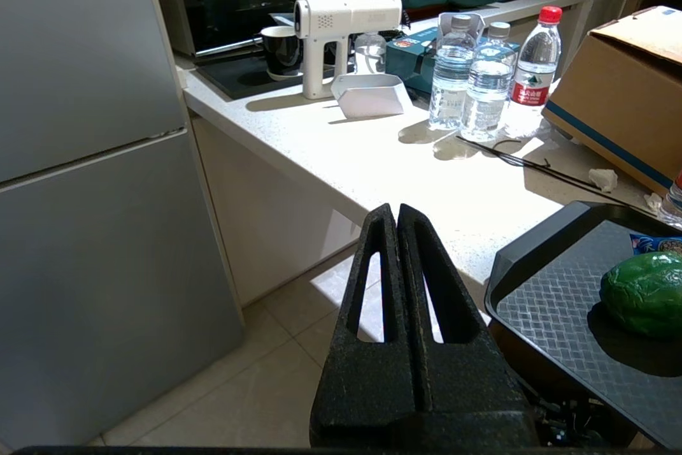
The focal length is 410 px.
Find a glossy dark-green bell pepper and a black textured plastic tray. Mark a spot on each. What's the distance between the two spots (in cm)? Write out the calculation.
Glossy dark-green bell pepper: pixel (657, 302), depth ≈ 40.1 cm
Black textured plastic tray: pixel (563, 299), depth ≈ 45.3 cm
Offset in the image plane ≈ 6.8 cm
Depth offset = 45.3 - 40.1 = 5.2 cm
Total distance = √(offset in the image plane² + depth offset²) = √(6.8² + 5.2²) = 8.6 cm
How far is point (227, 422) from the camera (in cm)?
119.3
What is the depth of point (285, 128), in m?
0.77
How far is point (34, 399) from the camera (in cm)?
94.7
